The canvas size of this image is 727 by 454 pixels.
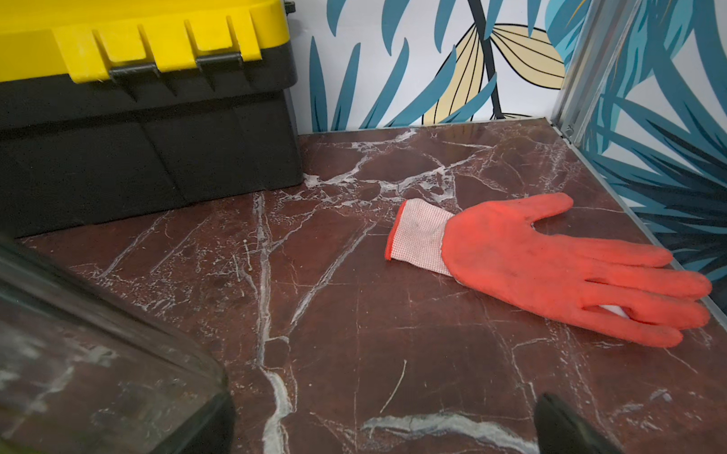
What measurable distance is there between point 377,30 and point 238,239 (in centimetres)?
28.1

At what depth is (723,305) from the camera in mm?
251

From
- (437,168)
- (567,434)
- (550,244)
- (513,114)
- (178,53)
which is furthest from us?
(513,114)

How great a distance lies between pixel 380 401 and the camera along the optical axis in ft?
0.610

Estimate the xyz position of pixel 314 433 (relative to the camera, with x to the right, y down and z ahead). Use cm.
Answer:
(-2.8, 11.3, 17.8)

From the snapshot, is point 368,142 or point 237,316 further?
point 368,142

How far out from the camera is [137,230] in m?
0.309

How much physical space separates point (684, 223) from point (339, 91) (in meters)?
0.412

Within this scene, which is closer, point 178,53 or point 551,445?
point 551,445

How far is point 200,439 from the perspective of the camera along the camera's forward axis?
0.264 feet

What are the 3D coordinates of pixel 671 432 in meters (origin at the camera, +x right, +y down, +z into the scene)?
(0.176, 0.110, 0.159)

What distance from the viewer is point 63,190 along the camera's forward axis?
0.281m

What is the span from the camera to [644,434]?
0.160 m

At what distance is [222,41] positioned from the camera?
0.217m

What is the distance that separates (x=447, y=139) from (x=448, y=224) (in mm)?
156

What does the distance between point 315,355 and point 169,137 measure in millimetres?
206

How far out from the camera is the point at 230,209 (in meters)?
0.319

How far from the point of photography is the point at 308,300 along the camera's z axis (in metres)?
0.239

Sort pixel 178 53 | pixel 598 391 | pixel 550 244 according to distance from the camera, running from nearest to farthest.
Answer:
pixel 598 391
pixel 178 53
pixel 550 244

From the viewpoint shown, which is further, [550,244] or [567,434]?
[550,244]

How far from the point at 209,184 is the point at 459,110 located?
33.7 centimetres

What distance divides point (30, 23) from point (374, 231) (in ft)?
0.852

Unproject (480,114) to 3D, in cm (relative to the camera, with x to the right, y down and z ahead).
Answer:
(17.2, -15.4, 43.8)
